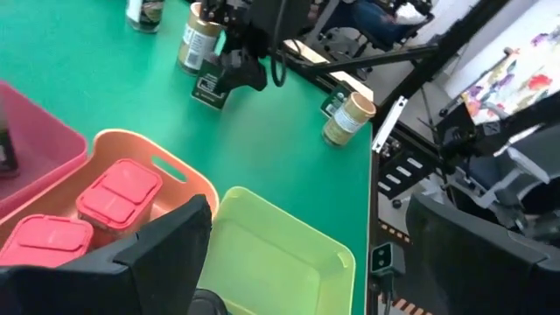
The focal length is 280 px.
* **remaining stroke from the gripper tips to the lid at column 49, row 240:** 76 millimeters.
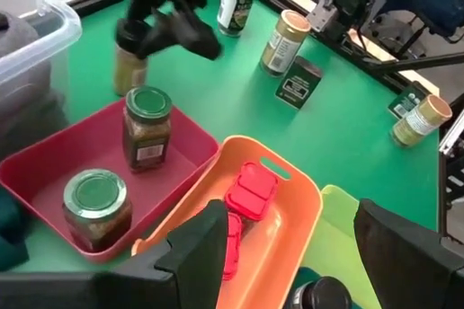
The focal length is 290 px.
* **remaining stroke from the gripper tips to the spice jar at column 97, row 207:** 105 millimeters.
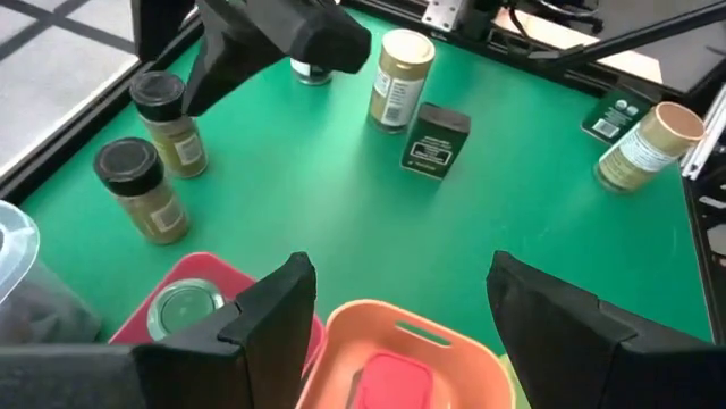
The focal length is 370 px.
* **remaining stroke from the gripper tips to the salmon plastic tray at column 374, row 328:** 155 millimeters.
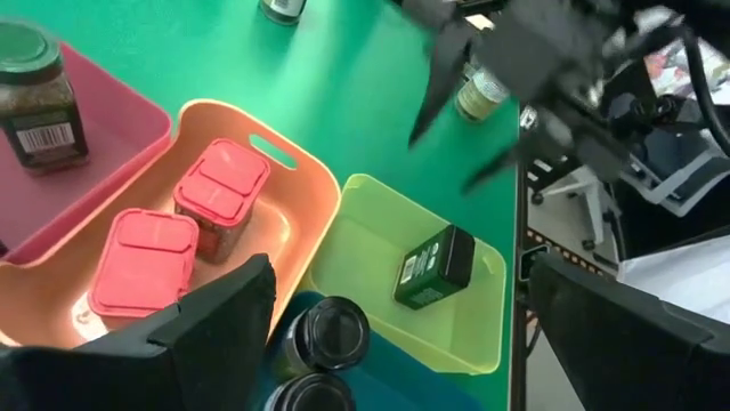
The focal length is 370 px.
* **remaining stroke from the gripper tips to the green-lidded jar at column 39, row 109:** 146 millimeters.
